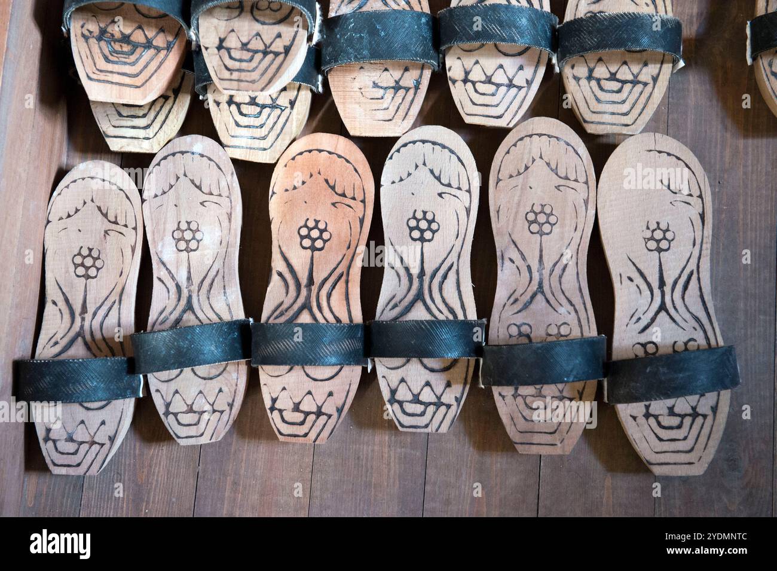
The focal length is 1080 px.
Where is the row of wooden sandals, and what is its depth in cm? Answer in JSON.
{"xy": [412, 296], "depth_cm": 80.4}
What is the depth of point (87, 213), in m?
0.84
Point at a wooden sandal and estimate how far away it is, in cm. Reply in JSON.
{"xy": [663, 305], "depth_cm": 80.0}
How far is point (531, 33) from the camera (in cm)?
80.7
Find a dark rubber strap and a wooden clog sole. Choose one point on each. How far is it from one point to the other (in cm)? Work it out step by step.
Dark rubber strap: at (671, 376), depth ≈ 77.6 cm
Wooden clog sole: at (88, 305), depth ≈ 82.8 cm
Gap across the image ≈ 43.6 cm
Depth gap = 82.8 - 77.6 = 5.2 cm
Total distance = √(gap across the image² + depth gap²) = √(43.6² + 5.2²) = 43.9 cm
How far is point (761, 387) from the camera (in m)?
0.81
